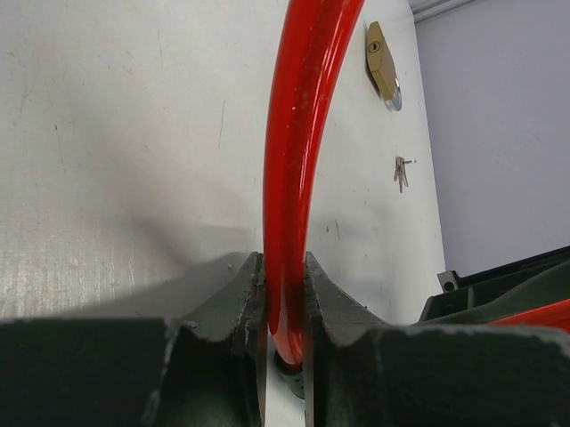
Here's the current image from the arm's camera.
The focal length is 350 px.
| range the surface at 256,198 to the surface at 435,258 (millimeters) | 475 |
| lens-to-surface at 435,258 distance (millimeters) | 560 |
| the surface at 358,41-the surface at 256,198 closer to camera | surface at 256,198 |
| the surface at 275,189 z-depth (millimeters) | 84 |
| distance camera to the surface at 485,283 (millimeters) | 195 |
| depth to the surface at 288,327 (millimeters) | 113 |
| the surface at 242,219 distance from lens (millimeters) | 156 |
